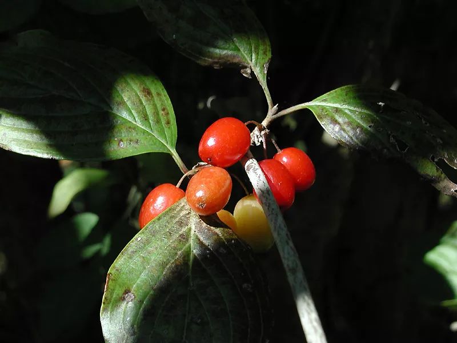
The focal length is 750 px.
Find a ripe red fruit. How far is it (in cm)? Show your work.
Position in the image: (224, 142)
Endpoints: (201, 160), (245, 126)
Apparent span = √((245 − 201)² + (160 − 126)²) = 56 px
Physical span ≈ 1.3 cm
Distance = focal length × physical span / apparent span = 750 × 1.3 / 56 = 17.4 cm
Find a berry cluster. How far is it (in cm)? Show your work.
Position in the image: (219, 184)
Endpoints: (145, 198), (315, 172)
Apparent span = √((315 − 145)² + (198 − 172)²) = 172 px
Physical span ≈ 4.2 cm
Distance = focal length × physical span / apparent span = 750 × 4.2 / 172 = 18.3 cm
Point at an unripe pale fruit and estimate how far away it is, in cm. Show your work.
Position in the image: (252, 224)
Endpoints: (241, 198), (264, 252)
Apparent span = √((264 − 241)² + (252 − 198)²) = 59 px
Physical span ≈ 1.5 cm
Distance = focal length × physical span / apparent span = 750 × 1.5 / 59 = 19.1 cm
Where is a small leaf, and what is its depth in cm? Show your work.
Position in the image: (76, 187)
Endpoints: (48, 208), (107, 170)
Apparent span = √((107 − 48)² + (208 − 170)²) = 70 px
Physical span ≈ 2.5 cm
Distance = focal length × physical span / apparent span = 750 × 2.5 / 70 = 26.8 cm
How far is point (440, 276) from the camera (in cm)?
28.6
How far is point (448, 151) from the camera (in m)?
0.20
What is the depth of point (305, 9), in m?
0.32
